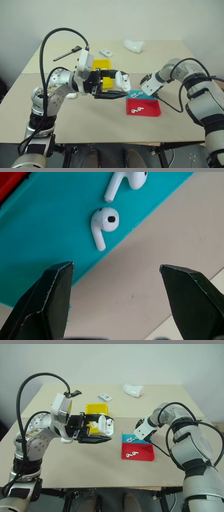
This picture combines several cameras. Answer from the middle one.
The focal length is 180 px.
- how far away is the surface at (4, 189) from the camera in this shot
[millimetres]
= 63
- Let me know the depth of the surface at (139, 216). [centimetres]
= 12.5
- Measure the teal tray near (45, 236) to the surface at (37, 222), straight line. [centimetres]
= 1.0
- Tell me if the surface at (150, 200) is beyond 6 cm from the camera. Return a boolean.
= true
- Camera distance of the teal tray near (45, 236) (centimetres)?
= 10.1
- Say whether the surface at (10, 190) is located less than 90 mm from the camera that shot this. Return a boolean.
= true
